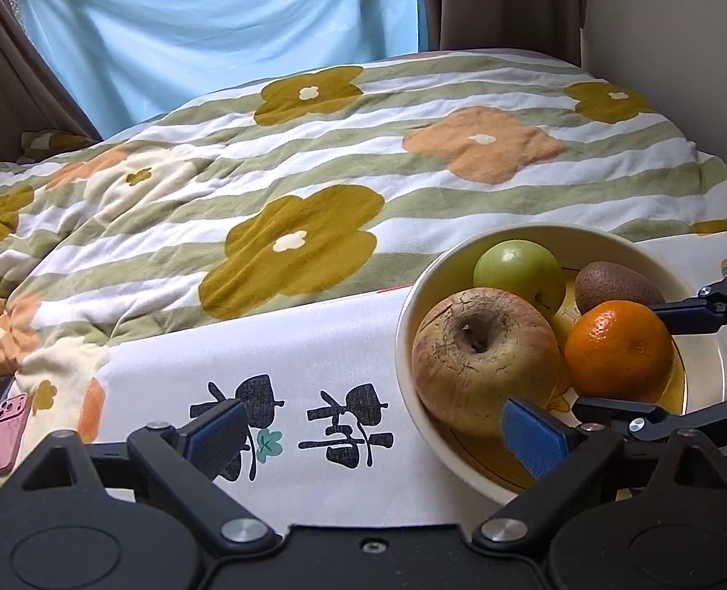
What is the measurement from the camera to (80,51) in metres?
1.085

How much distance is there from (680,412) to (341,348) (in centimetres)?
21.7

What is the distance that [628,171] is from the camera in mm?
666

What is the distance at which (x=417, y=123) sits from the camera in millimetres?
844

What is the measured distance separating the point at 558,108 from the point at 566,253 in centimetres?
73.8

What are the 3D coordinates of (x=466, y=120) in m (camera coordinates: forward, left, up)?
(0.830, -0.208, 0.356)

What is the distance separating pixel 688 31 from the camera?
2.348ft

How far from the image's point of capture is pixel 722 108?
2.353ft

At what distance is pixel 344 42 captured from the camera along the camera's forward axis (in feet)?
4.289

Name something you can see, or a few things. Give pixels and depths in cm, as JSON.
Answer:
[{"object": "cream bowl", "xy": [411, 302], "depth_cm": 25.3}, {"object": "striped flower quilt", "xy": [323, 179], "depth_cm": 73.9}, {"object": "wrinkled red-yellow apple", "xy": [479, 361], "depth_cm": 18.6}, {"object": "green apple", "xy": [521, 273], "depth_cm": 23.5}, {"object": "kiwi", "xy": [615, 285], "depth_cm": 23.4}]

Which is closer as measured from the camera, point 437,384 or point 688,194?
point 437,384

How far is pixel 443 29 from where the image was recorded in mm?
1198

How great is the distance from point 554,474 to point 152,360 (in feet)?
0.958

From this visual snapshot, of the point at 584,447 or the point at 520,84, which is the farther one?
the point at 520,84

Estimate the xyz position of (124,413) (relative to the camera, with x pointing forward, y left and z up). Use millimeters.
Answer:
(265, 166, -81)

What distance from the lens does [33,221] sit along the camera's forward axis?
0.788 m

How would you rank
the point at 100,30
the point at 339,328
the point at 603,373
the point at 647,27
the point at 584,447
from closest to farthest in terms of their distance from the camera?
the point at 584,447
the point at 603,373
the point at 339,328
the point at 647,27
the point at 100,30

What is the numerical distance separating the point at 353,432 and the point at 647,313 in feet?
0.563
